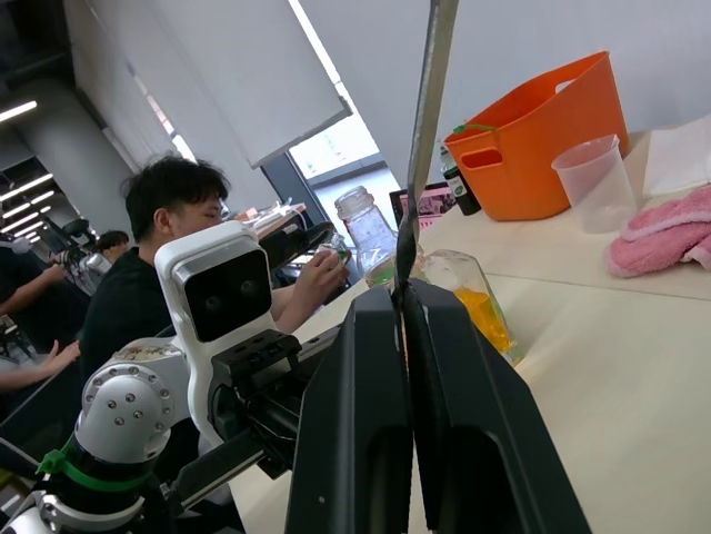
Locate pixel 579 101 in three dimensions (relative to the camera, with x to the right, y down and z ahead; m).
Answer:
(0.300, -0.216, 0.585)

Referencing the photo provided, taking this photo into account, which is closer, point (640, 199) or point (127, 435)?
point (127, 435)

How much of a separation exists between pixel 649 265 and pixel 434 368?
417 millimetres

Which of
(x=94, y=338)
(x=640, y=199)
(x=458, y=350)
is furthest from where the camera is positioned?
(x=94, y=338)

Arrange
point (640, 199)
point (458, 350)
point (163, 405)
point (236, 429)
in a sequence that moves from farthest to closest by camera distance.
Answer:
point (640, 199) > point (163, 405) > point (236, 429) > point (458, 350)

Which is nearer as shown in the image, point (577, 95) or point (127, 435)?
point (127, 435)

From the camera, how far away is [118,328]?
90.9cm

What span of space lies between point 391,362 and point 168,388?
0.243 m

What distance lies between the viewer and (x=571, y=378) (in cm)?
34.7

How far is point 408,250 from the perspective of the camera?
9.7 centimetres

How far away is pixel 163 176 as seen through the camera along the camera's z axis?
35.14 inches

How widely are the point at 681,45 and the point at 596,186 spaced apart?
0.408m

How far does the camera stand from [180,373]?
266 mm

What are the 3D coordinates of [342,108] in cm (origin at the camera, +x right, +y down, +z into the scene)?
(-4.6, -55.7, 158.3)

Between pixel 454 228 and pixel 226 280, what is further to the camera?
pixel 454 228

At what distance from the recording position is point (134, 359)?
0.888ft

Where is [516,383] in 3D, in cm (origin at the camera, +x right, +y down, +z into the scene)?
(2.4, 1.8, 6.5)

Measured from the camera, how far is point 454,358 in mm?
66

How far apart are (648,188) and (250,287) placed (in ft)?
1.726

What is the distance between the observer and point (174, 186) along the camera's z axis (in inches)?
35.13

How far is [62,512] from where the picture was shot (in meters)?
0.268

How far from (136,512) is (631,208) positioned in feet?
1.807

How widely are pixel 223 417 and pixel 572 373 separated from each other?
0.281 m
